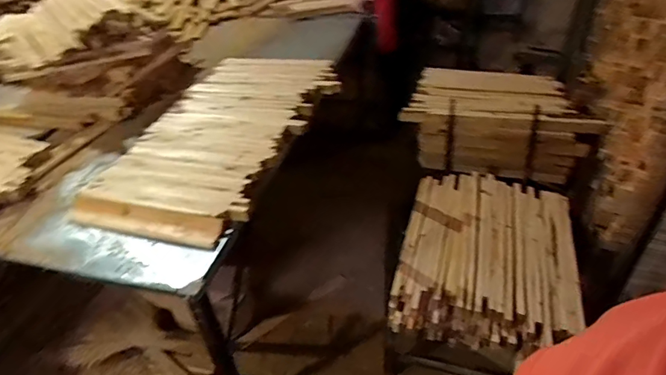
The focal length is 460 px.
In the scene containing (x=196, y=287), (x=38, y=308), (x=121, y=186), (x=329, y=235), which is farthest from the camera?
(x=329, y=235)

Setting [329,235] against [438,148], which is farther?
[329,235]

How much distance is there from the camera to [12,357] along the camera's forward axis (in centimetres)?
150.3

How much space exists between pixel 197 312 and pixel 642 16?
4.381 ft

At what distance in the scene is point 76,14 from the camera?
1.618 meters

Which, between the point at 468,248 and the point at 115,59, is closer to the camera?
the point at 468,248

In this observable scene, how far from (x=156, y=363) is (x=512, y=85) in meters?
1.595

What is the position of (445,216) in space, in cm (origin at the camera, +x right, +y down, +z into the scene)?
(32.7, 8.6, 134.7)

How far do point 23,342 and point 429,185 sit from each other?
1.446 metres

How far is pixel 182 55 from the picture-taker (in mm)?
2265

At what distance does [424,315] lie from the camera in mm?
1131

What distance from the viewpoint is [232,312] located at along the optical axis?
136.0 centimetres

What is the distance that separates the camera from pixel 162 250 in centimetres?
121.8

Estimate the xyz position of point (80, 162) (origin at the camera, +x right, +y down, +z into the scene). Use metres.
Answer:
(-0.848, -0.083, 1.540)

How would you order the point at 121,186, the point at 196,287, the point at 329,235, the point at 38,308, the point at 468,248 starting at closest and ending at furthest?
1. the point at 196,287
2. the point at 468,248
3. the point at 121,186
4. the point at 38,308
5. the point at 329,235

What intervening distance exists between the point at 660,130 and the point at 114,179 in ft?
4.664

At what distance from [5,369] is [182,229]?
877mm

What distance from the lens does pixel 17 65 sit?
5.187 ft

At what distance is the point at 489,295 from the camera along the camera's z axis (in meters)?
1.086

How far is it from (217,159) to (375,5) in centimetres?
137.1

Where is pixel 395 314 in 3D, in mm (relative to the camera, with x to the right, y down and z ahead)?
(156, 316, 1147)

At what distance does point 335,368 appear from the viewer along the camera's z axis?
154.6 cm

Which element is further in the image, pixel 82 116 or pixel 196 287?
pixel 82 116
